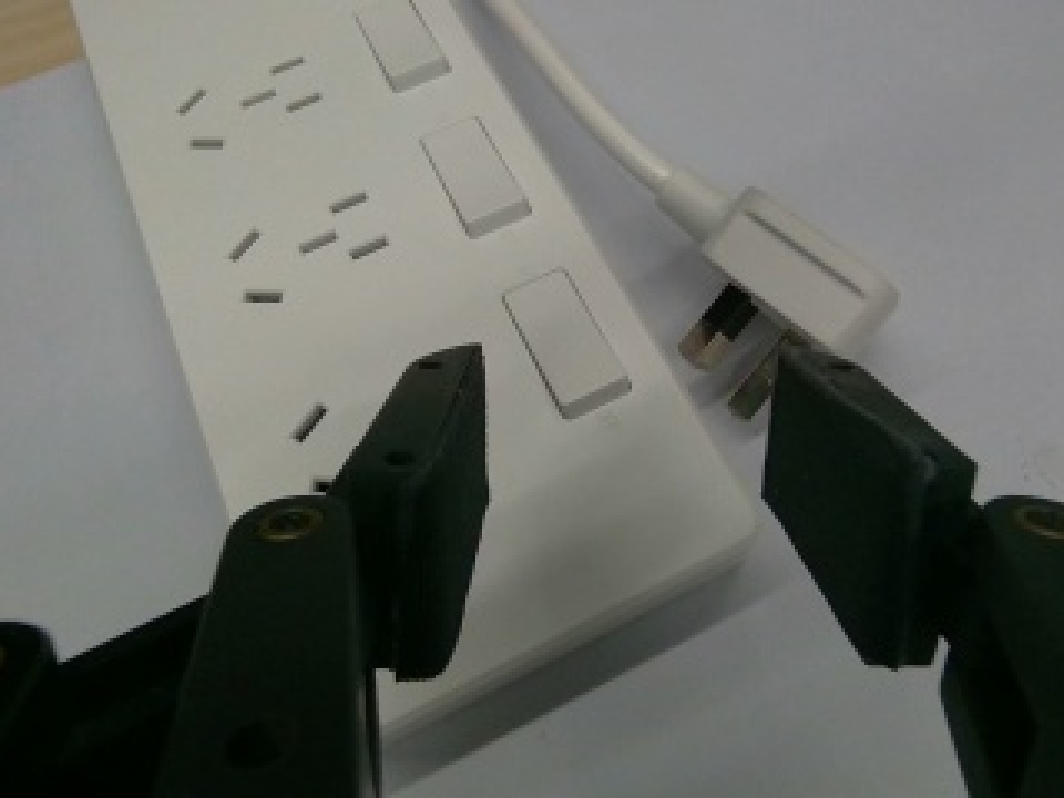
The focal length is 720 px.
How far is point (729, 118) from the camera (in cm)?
18.8
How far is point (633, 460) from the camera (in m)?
0.130
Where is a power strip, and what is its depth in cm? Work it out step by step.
Position in the image: (364, 231)
Edge pixels: (196, 406), (559, 190)
Apparent size = sqrt((559 - 196)^2 + (406 - 190)^2) = 422 px
Physical size ≈ 8.4 cm
Depth = focal length * physical size / apparent size = 720 * 8.4 / 422 = 14.3 cm
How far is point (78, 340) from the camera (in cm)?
17.3
